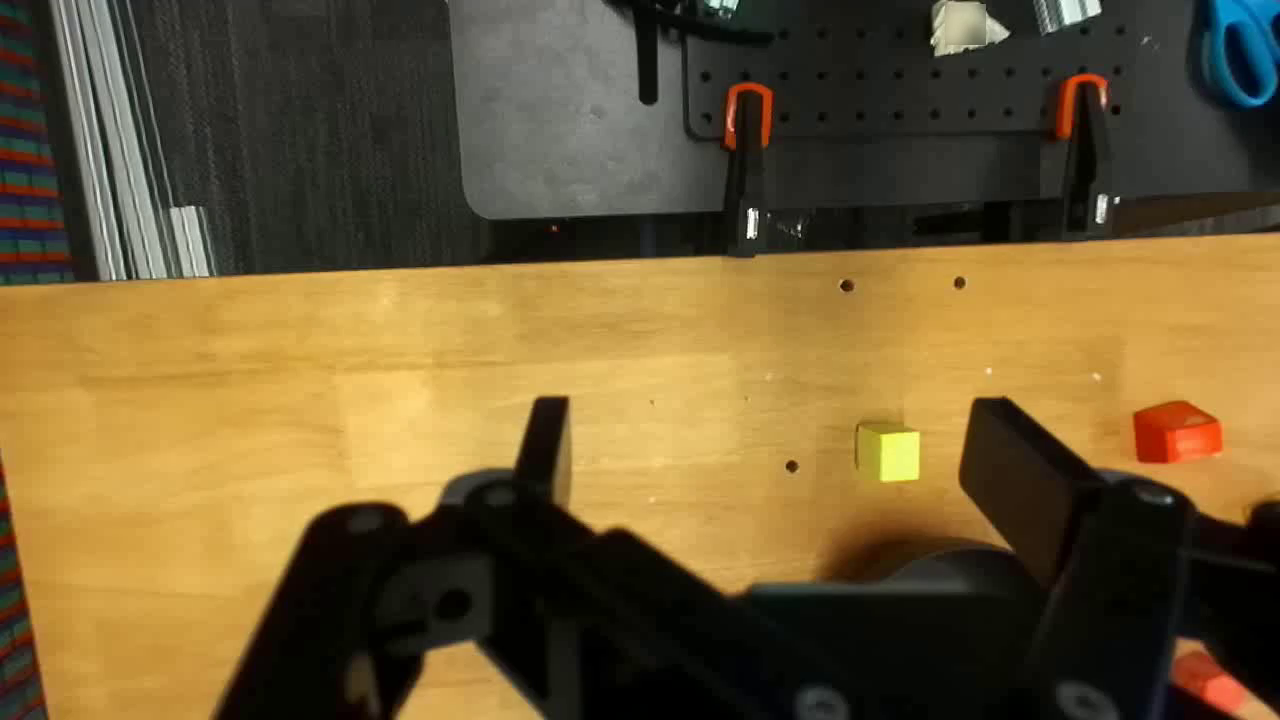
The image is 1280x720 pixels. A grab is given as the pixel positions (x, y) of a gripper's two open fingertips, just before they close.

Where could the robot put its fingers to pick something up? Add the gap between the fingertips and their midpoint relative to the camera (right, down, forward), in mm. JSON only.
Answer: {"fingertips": [[837, 451], [930, 450]], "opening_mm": 67, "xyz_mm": [169, 61, 514]}

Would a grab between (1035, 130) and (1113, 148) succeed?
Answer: Yes

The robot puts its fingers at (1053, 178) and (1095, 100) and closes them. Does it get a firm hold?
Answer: No

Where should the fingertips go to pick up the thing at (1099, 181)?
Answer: [[1039, 170], [1119, 172]]

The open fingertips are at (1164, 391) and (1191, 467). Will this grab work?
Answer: Yes

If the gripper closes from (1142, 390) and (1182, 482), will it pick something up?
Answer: Yes

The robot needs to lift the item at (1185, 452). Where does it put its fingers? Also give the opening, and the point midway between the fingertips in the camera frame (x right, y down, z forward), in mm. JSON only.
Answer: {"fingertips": [[1167, 398], [1177, 465]], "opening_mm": 52, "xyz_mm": [381, 49, 530]}

